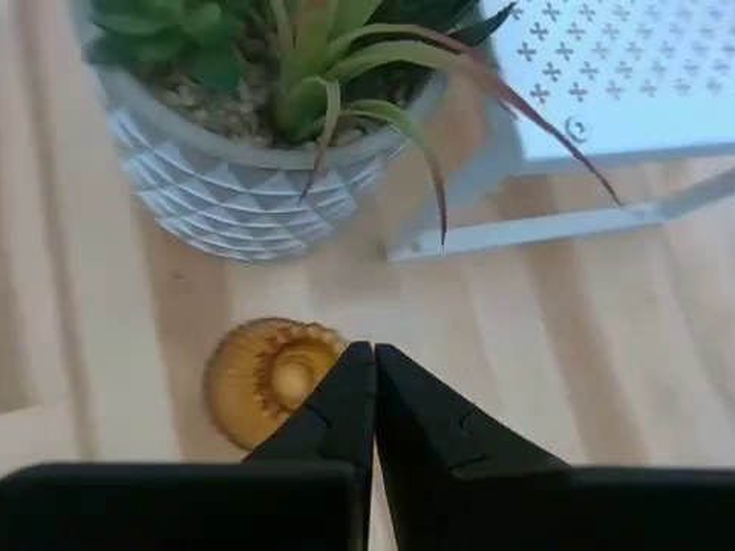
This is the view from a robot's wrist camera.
the surface at [509, 291] vs the surface at [138, 147] depth delta (inches): 6
the plant pot at [247, 182] depth value (inches): 6
range the surface at [657, 447] to the plant pot at [247, 182] (inches): 12
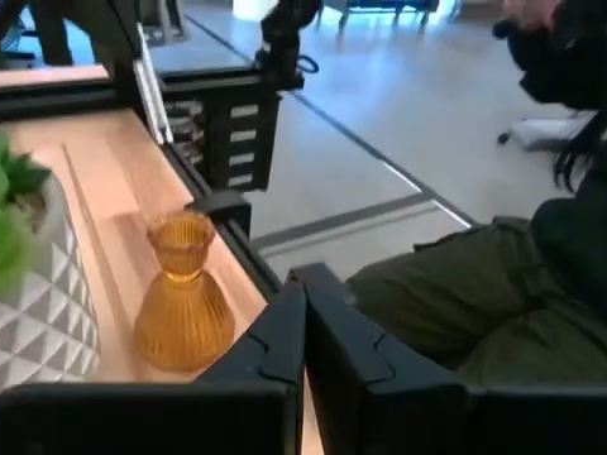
the surface at [390, 183] vs the surface at [109, 245] depth delta (inches): 77
the surface at [492, 68] depth value (inches): 175
range the surface at [398, 66] to the surface at [390, 183] (inches): 92
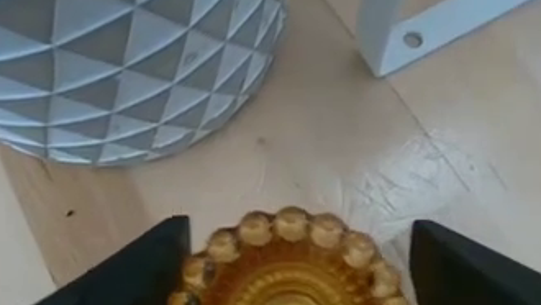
the surface at [240, 205] depth value (inches): 7
range the surface at [361, 163] to the surface at [51, 86] (inches): 4
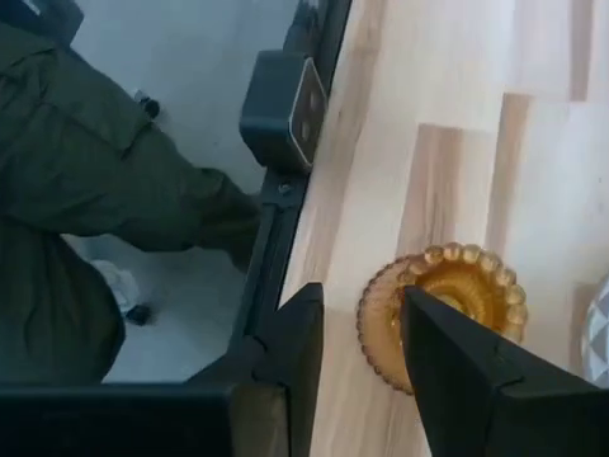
the black frame rail at [277, 231] depth value (inches): 8
range the black frame rail at [277, 231] to the surface at [484, 57] (inches): 6
